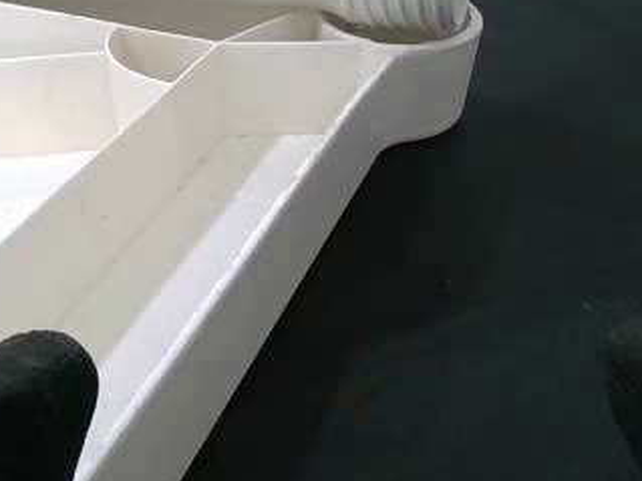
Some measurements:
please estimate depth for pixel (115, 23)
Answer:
Close to 27.7 cm.
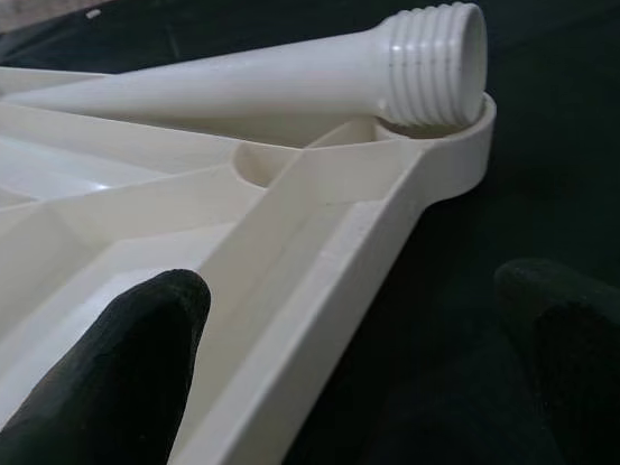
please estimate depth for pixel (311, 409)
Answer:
Close to 16.2 cm.
